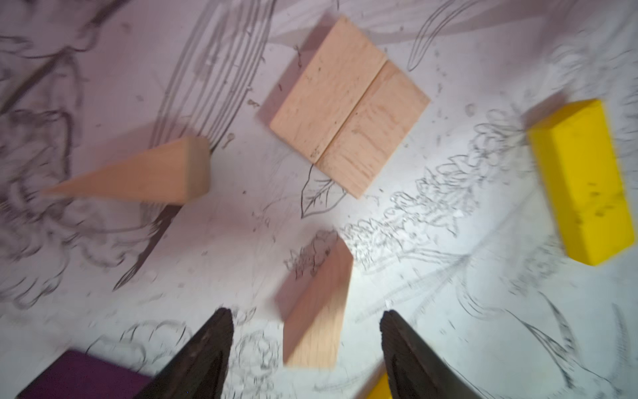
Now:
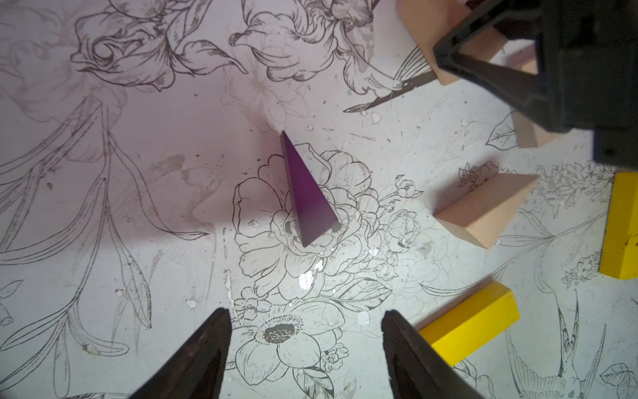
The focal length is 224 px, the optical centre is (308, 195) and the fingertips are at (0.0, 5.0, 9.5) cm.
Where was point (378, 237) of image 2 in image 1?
[234, 374]
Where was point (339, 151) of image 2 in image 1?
[136, 326]
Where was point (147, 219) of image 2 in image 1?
out of view
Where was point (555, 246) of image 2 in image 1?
[477, 264]
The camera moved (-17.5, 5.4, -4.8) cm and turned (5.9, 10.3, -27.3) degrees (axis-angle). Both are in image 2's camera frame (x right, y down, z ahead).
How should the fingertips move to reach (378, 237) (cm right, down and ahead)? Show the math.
Match in image 1: (234, 374)
Lens distortion: small
With the camera's turn undone = (234, 374) rotated by (-5.9, -10.3, 27.3) degrees = (78, 362)
Parallax in x = 78 - 378 = -300 px
Pixels from centre = 78 - 308 = -230 px
Depth = (focal length · move right - pixels from centre · move ahead) / parallax = (224 · (-17.5) - (-230) · (-4.8)) / (-300) = (-3920 - 1104) / (-300) = -5024 / (-300) = 16.7 cm
Right of the camera ≈ 5.2 cm
Down from the camera ≈ 2.9 cm
Offset = (right, down, depth) - fingertips = (5.2, 2.9, 16.7) - (0.0, 5.0, 9.5) = (5.2, -2.1, 7.2) cm
Is that point where the fingertips would close? no
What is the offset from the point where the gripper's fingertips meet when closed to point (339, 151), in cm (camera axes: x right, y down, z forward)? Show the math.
Match in image 1: (136, 326)
Lens distortion: small
With the camera's turn undone = (136, 326) rotated by (-5.9, -10.3, 27.3) degrees = (-14, 257)
Parallax in x = -14 - 339 = -353 px
Pixels from centre = -14 - 308 = -322 px
Depth = (focal length · move right - pixels from centre · move ahead) / parallax = (224 · (-17.5) - (-322) · (-4.8)) / (-353) = (-3920 - 1545.6) / (-353) = -5465.6 / (-353) = 15.5 cm
Right of the camera ≈ 2.1 cm
Down from the camera ≈ -2.8 cm
Offset = (right, down, depth) - fingertips = (2.1, -2.8, 15.5) - (0.0, 5.0, 9.5) = (2.1, -7.8, 6.0) cm
Is that point where the fingertips would close? no
